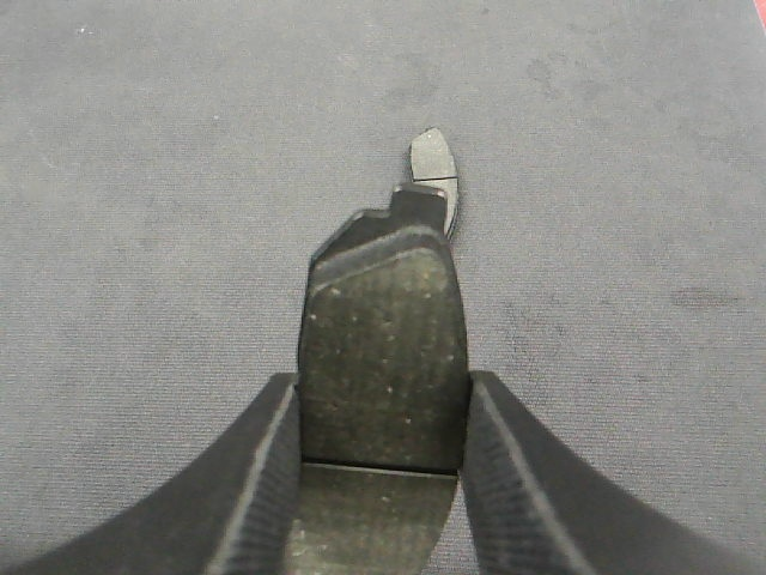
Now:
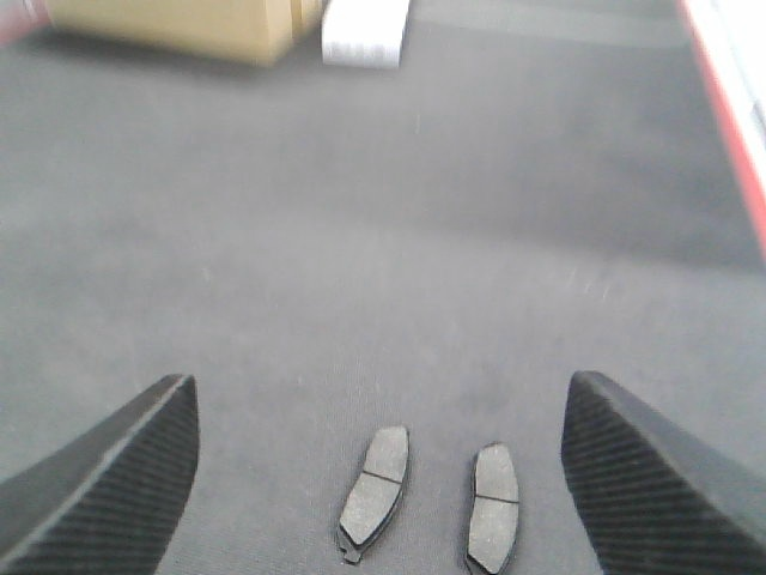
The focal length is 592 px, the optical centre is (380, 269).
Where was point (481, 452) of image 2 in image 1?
[414, 140]
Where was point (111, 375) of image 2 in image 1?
[15, 155]
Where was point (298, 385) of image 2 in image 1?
[215, 121]
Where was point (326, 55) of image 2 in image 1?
out of view
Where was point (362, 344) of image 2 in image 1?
[273, 65]
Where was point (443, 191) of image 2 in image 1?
out of view
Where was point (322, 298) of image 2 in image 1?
[219, 26]
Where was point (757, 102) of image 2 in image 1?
out of view
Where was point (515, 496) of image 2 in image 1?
[452, 172]
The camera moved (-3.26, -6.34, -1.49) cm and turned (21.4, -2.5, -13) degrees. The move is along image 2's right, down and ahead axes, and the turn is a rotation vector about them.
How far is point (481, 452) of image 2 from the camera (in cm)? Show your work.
In image 1: (414, 140)
Lens distortion: small
Without the rotation = (414, 140) rotated by (-21.4, 2.5, 13) degrees = (443, 376)
Shift in y = 376 - 452 = -76 px
Pixels from centre = 376 - 269 = 107 px
Depth = (focal length * move down - pixels from centre * move ahead) / shift = (592 * (-6.34) - 107 * (-1.49)) / (-76) = (-3753.28 - (-159.43)) / (-76) = -3593.85 / (-76) = 47.3 cm
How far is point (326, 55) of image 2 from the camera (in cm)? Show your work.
In image 1: out of view, so can't triangulate
Estimated depth ~ 106.9 cm
